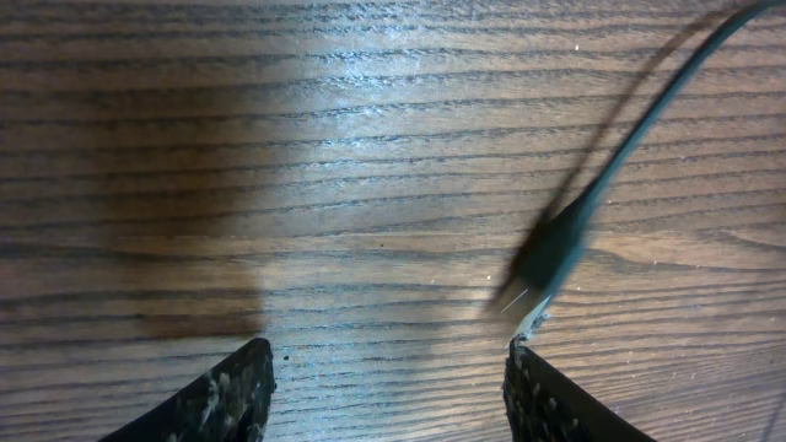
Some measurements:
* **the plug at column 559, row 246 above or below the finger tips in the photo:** Above
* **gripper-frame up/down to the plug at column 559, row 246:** Up by 0.8 centimetres
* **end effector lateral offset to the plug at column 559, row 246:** Right by 5.5 centimetres
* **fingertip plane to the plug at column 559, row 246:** 4.2 centimetres
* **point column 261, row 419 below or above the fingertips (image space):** Below
